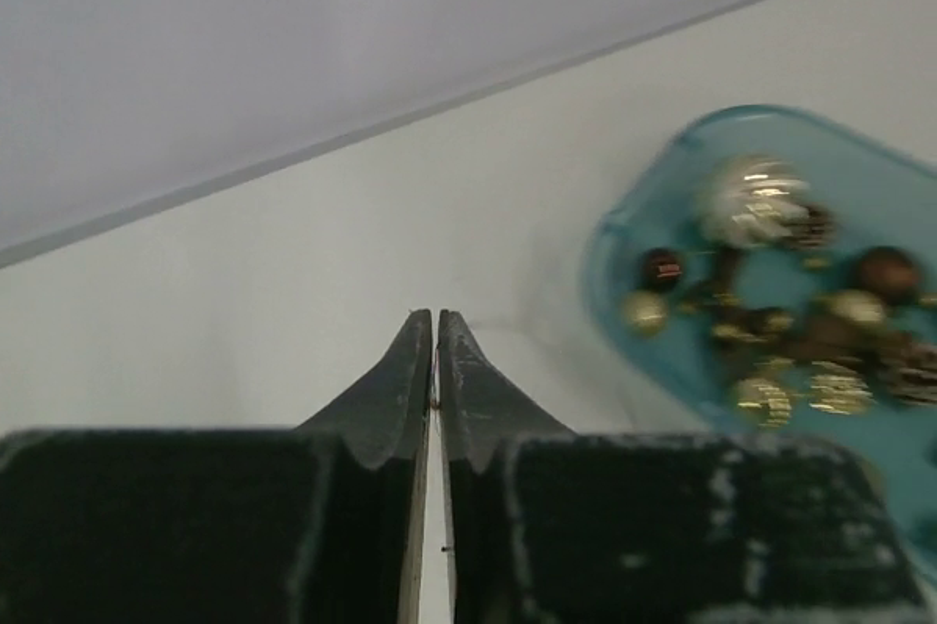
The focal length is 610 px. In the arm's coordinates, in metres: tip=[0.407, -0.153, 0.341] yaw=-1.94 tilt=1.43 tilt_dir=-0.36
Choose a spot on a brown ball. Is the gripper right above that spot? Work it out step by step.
Brown ball: at (886, 271)
Spot straight below the gripper: (485, 519)
Offset right in the image ≈ 0.299 m
Offset up in the image ≈ 0.152 m
Image right, in the arm's axes = (cos(yaw), sin(yaw)) = (cos(-1.94), sin(-1.94)) = (-0.361, -0.933)
Image up, in the arm's axes = (-sin(yaw), cos(yaw)) = (0.933, -0.361)
Move = offset right × image right + offset up × image up = 0.299 × (-0.361, -0.933) + 0.152 × (0.933, -0.361) = (0.034, -0.334) m
Goal = tip + move = (0.407, -0.153) + (0.034, -0.334) = (0.441, -0.487) m
Distance to move = √(0.034² + (-0.334)²) = 0.336 m
Lined up (within 0.02 m)? 0.336 ≥ 0.02, so no
